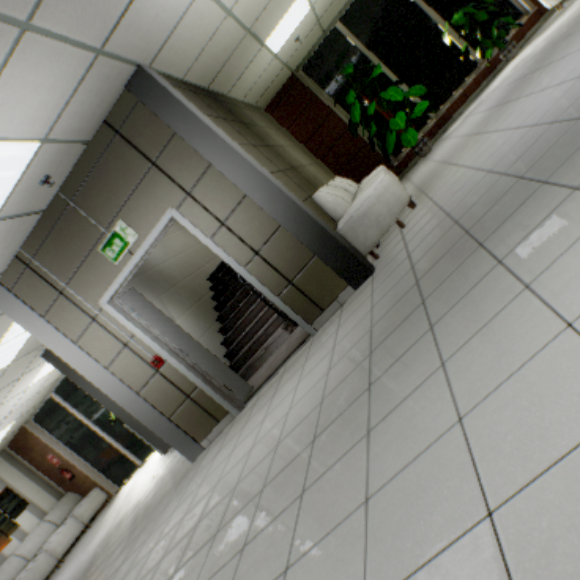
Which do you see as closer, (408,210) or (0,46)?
(0,46)

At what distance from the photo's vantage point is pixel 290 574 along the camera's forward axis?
2.04 meters

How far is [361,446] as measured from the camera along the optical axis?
2374 mm

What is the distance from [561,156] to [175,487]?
18.2ft

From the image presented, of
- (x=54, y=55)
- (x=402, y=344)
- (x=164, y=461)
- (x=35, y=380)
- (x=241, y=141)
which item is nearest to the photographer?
(x=402, y=344)

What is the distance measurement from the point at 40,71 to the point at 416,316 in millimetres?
3530

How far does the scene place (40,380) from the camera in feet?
40.4

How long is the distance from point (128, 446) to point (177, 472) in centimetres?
810

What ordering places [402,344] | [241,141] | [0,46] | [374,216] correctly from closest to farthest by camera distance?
[402,344] < [0,46] < [374,216] < [241,141]

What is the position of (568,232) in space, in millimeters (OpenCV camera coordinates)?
(1229, -252, 2163)

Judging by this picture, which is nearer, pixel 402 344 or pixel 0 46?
pixel 402 344

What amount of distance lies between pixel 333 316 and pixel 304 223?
109cm

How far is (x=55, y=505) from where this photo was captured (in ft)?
47.4

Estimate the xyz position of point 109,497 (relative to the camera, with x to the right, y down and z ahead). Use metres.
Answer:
(-5.21, 6.06, 14.89)

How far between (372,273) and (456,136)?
417cm

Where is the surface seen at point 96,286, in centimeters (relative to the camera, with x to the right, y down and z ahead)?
(-229, -4, 616)

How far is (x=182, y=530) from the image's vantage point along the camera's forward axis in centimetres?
429

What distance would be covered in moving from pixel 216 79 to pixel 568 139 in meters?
5.64

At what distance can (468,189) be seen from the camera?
4508 mm

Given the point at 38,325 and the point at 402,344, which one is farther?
the point at 38,325

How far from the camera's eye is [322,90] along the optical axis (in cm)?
1113

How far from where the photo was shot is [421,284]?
355 centimetres

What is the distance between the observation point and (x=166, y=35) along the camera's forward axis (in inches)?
212
